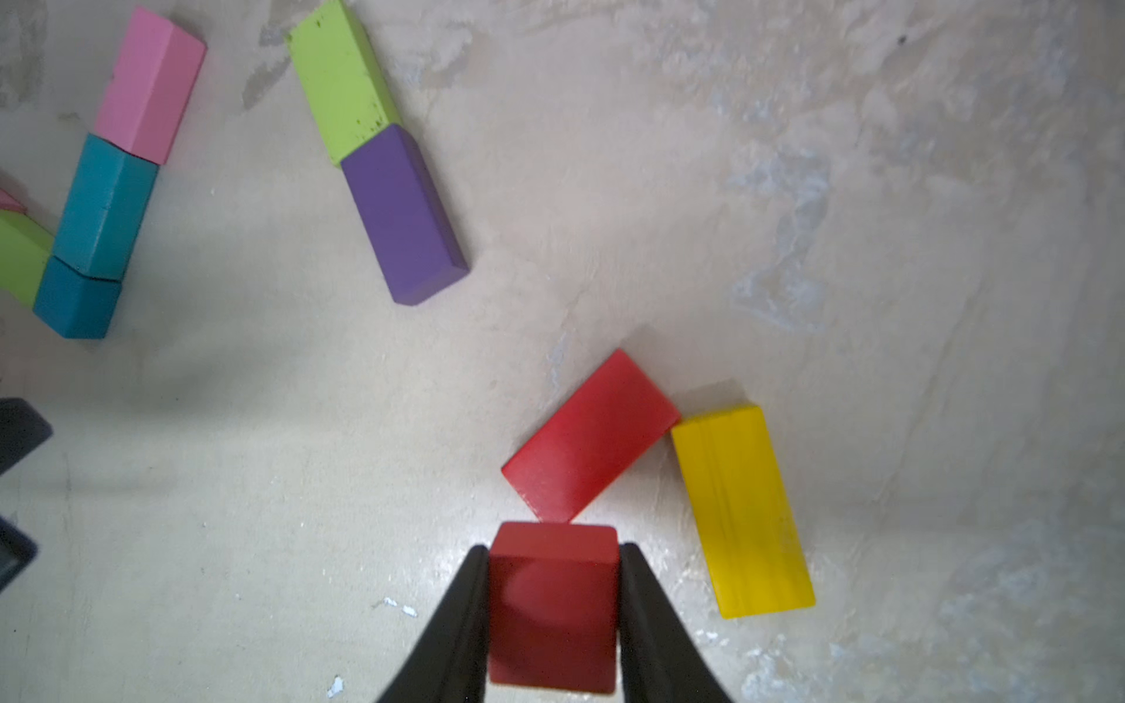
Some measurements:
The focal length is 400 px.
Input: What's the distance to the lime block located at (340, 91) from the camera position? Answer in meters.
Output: 0.162 meters
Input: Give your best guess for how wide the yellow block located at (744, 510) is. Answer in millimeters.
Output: 29 millimeters
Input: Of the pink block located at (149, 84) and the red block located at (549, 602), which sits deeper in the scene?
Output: The pink block
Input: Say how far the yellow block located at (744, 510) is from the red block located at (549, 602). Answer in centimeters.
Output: 7.5 centimeters
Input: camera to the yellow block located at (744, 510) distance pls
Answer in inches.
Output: 5.0 inches
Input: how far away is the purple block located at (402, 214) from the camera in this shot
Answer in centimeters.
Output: 15.5 centimeters
